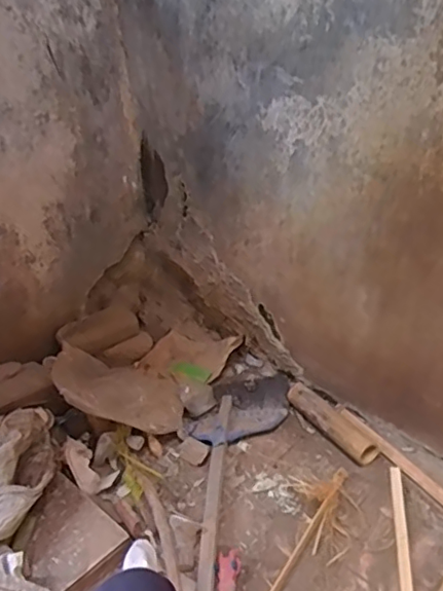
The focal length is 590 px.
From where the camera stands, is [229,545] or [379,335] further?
[379,335]

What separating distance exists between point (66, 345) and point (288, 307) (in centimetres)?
53.6

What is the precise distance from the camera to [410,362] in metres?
1.21

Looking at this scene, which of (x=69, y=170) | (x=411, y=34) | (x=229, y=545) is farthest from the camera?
(x=69, y=170)

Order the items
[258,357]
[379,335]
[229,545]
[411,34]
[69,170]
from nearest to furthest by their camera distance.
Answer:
[411,34], [229,545], [379,335], [69,170], [258,357]

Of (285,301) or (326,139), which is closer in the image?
(326,139)

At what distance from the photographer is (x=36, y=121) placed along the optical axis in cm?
127.5

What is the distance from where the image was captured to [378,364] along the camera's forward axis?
49.87 inches

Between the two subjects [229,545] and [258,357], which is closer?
[229,545]

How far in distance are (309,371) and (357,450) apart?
229 mm

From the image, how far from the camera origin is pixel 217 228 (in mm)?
1430

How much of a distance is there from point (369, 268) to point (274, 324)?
0.32 metres

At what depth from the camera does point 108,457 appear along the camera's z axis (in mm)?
1287

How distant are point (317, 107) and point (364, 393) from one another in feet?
2.07

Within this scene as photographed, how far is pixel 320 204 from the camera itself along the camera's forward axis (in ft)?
3.90

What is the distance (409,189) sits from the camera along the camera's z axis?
104.8 centimetres

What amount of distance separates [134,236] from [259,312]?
0.40m

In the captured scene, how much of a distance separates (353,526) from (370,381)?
0.32m

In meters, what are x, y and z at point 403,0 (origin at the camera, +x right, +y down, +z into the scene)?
(0.270, -0.437, 0.918)

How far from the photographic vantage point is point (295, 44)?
1068 millimetres

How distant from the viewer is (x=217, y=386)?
147.6 cm

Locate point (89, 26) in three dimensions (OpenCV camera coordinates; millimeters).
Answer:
(-281, -570, 1283)

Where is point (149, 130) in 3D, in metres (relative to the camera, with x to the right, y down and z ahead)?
(-0.172, -0.390, 1.423)
